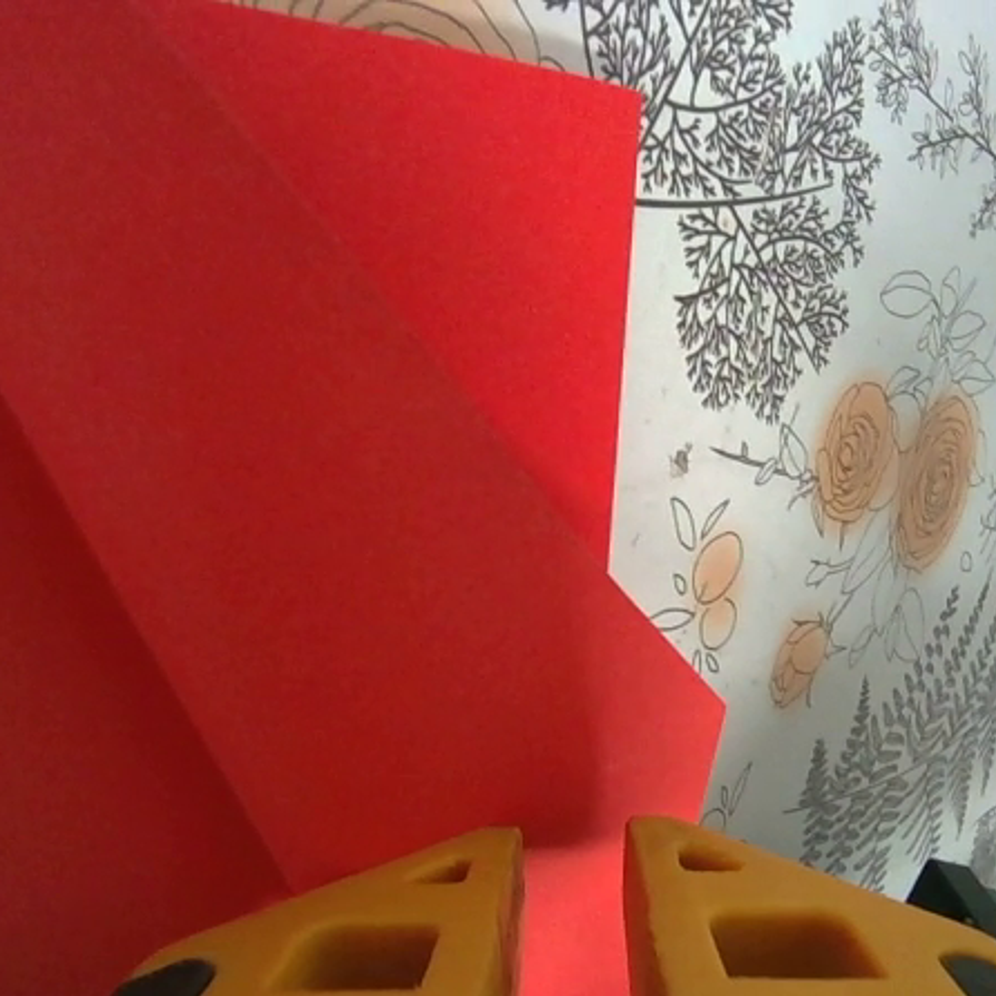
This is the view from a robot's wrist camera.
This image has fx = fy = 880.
Follow the gripper's pointing line: does it get within 0.03 metres of the creased paper located at (300, 447)? Answer: No
Depth estimate for the creased paper located at (300, 447), please. Measure in metres. Use a full sentence. Answer: The picture puts the creased paper located at (300, 447) at a depth of 0.076 metres.
